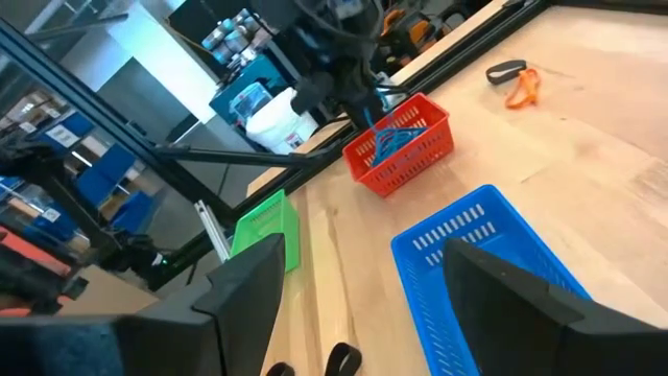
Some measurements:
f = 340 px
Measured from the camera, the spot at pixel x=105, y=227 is 73 centimetres away.
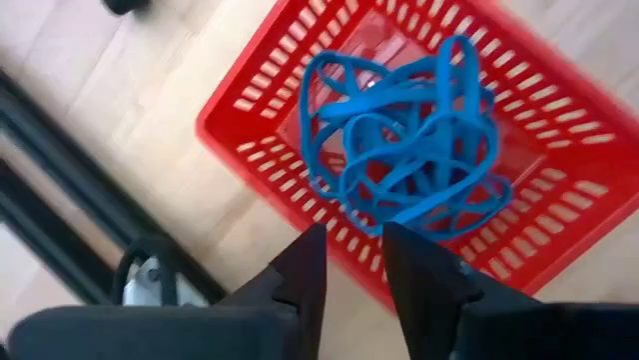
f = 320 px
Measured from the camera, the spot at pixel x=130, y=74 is 21 centimetres away.
